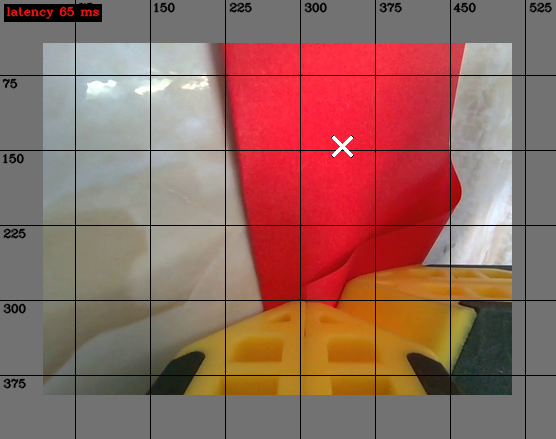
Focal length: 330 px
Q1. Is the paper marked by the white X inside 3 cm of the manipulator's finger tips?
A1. nope

